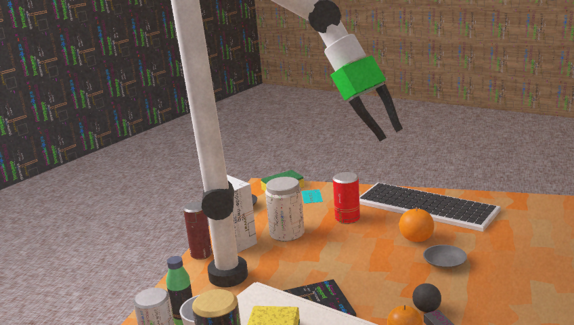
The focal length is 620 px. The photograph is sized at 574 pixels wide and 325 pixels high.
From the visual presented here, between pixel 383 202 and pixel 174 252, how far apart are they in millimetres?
1471

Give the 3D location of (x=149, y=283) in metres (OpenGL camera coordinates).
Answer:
(-0.588, -0.516, -2.664)

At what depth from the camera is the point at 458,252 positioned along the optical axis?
142.1cm

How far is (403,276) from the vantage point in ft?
4.500

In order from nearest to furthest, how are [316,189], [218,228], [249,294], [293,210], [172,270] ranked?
[249,294] → [172,270] → [218,228] → [293,210] → [316,189]

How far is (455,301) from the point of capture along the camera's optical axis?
127.1 cm

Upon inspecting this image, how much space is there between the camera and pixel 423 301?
1.218 m

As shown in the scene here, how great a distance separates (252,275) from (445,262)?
0.435 m

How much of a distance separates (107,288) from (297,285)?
1526 millimetres

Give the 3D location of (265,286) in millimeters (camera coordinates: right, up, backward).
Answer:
(-35, -195, -985)

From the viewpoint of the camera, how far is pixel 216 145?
128.5cm

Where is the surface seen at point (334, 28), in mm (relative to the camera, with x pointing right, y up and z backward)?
(100, 282, -1310)

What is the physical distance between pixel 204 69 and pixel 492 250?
2.542 ft

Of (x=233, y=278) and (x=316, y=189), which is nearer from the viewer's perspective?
(x=233, y=278)

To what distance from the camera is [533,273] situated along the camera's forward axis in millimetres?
1344

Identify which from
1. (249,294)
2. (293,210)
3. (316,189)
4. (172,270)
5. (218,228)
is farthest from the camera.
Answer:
(316,189)

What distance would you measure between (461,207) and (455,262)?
0.833ft

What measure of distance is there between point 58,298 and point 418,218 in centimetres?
175.6

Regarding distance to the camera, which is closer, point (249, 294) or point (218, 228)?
point (249, 294)

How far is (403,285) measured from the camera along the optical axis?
4.397 feet

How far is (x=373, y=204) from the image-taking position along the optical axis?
169.0 cm

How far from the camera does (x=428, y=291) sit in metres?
1.221
